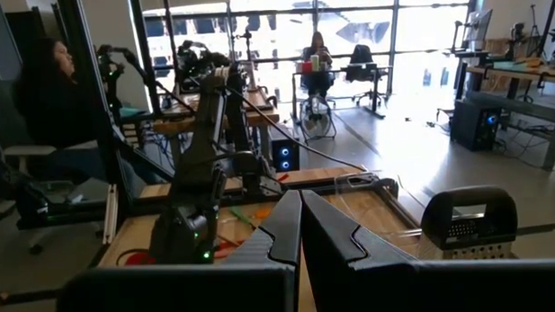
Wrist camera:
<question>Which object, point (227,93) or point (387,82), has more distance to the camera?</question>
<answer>Point (387,82).</answer>
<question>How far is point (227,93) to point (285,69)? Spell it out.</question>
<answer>Three hundred ninety-two centimetres.</answer>
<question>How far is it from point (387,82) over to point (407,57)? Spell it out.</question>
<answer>Forty-seven centimetres.</answer>
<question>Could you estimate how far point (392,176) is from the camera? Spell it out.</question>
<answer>Eighty-nine centimetres.</answer>
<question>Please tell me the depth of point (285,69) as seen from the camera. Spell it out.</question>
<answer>Four hundred twenty-nine centimetres.</answer>
